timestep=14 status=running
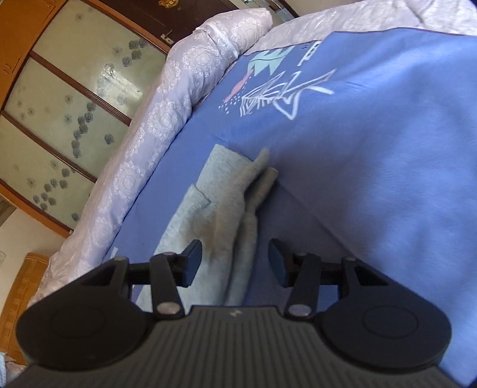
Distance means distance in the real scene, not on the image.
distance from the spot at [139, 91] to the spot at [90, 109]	0.47 meters
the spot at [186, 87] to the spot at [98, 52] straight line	1.58 meters
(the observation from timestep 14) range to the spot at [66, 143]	1.54 meters
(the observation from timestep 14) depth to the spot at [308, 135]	0.18 meters
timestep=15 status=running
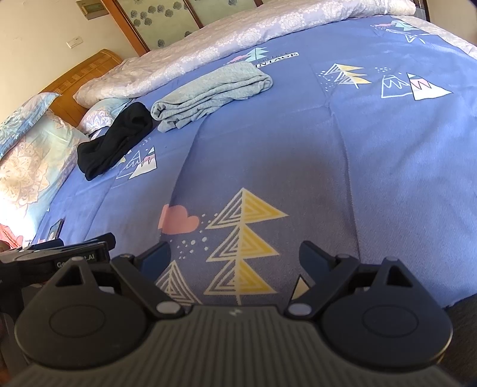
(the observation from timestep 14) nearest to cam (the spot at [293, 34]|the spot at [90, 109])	the spot at [293, 34]
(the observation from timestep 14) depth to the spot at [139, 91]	1.61 meters
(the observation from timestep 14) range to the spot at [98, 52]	1.32 meters
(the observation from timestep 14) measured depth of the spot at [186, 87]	0.51 meters
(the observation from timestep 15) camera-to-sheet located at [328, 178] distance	0.23 meters
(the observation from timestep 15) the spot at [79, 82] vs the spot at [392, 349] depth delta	1.12 meters
